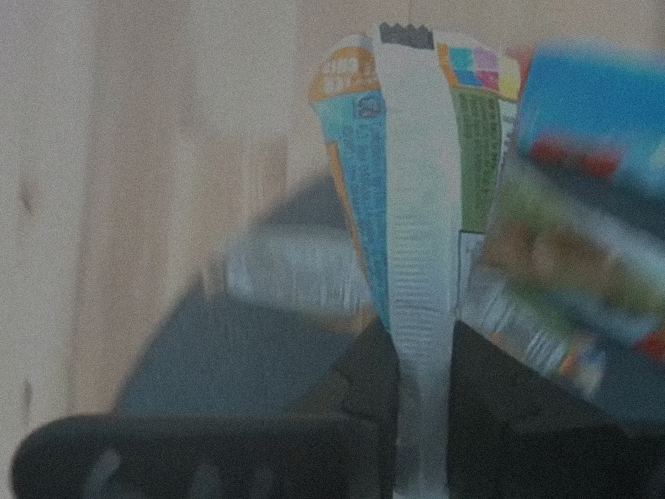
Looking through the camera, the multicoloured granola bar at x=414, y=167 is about 79 mm away.
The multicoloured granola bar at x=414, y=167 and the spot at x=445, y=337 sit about 32 mm from each other.
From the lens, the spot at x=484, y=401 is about 63 mm away.
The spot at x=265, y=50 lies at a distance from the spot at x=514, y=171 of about 105 mm.
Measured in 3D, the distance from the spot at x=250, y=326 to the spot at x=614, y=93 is 148 mm.
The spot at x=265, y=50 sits 177 mm from the camera.
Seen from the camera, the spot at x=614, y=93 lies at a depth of 138 mm.
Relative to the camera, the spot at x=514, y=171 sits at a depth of 144 mm.
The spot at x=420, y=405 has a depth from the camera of 80 mm.
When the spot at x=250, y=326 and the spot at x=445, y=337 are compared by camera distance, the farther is the spot at x=250, y=326.
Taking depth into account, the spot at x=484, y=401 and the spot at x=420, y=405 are 20 mm apart.
